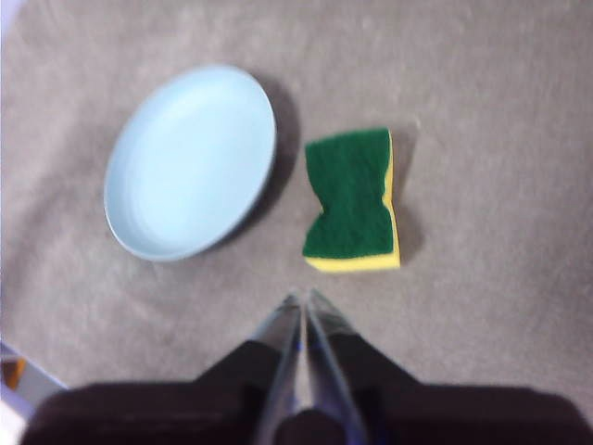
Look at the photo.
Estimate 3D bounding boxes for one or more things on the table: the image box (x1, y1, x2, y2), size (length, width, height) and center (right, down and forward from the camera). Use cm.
- green and yellow sponge: [303, 128, 400, 273]; [10.0, 6.6, 3.7]; [4.4, -1.3, 31.3] cm
- light blue plate: [105, 66, 275, 261]; [19.9, 19.5, 2.3]; [-11.1, -6.3, 42.2] cm

